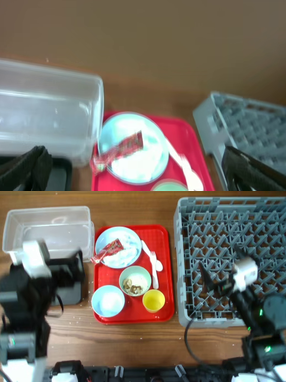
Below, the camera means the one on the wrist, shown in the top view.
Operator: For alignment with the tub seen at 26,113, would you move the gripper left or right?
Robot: Left.
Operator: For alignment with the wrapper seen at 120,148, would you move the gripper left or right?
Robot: Left.
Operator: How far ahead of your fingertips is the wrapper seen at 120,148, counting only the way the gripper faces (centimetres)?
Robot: Around 23.5 cm.
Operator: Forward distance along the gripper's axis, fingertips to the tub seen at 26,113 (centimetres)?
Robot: Around 29.8 cm.
